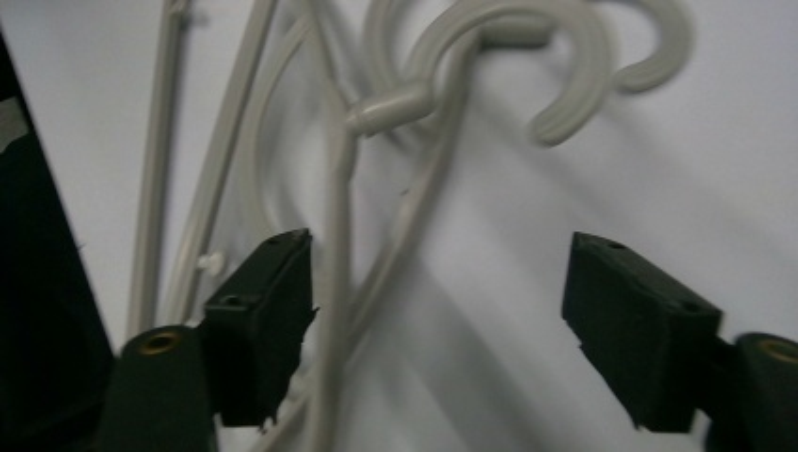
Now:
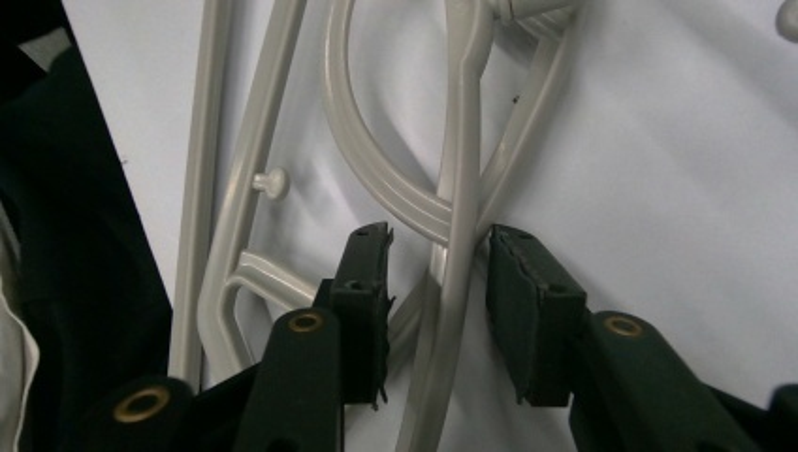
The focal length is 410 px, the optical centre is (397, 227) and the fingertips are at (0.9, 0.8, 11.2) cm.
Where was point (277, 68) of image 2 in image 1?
[219, 168]
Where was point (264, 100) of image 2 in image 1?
[208, 194]
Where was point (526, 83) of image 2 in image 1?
[412, 179]
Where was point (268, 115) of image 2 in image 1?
[212, 206]
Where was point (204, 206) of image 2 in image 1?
[147, 281]
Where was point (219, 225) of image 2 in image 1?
[165, 297]
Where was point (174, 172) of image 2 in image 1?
[127, 254]
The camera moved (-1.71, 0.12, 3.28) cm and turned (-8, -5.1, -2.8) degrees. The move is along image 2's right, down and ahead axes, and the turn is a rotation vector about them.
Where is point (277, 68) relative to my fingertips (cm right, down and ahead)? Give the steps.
Same point in image 1: (219, 168)
Lens distortion: small
Without the rotation = (219, 168) rotated by (8, 5.1, 2.8) degrees = (261, 103)
Disparity in y = 103 - 68 = 35 px
Pixels from centre = 103 - 227 = -124 px
Depth = (focal length · move down - pixels from centre · move ahead) / disparity = (410 · 0.12 - (-124) · 3.28) / 35 = (49.2 - (-406.72)) / 35 = 455.92 / 35 = 13.0 cm
Right of the camera = (x - centre x) · depth / focal length = (277 - 397) · 13.0 / 410 = -3.8 cm
Down from the camera = (y - centre y) · depth / focal length = (68 - 227) · 13.0 / 410 = -5.0 cm
From the fingertips = (right, down, depth) - fingertips = (-3.8, -5.0, 13.0) - (0.9, 0.8, 11.2) = (-4.7, -5.8, 1.8) cm
Between the fingers? no
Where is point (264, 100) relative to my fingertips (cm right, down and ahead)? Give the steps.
Same point in image 1: (208, 194)
Lens distortion: small
Without the rotation = (208, 194) rotated by (8, 5.1, 2.8) degrees = (250, 129)
Disparity in y = 129 - 100 = 29 px
Pixels from centre = 129 - 227 = -98 px
Depth = (focal length · move down - pixels from centre · move ahead) / disparity = (410 · 0.12 - (-98) · 3.28) / 29 = (49.2 - (-321.44)) / 29 = 370.64 / 29 = 12.8 cm
Right of the camera = (x - centre x) · depth / focal length = (264 - 397) · 12.8 / 410 = -4.2 cm
Down from the camera = (y - centre y) · depth / focal length = (100 - 227) · 12.8 / 410 = -4.0 cm
From the fingertips = (right, down, depth) - fingertips = (-4.2, -4.0, 12.8) - (0.9, 0.8, 11.2) = (-5.1, -4.8, 1.6) cm
Between the fingers? no
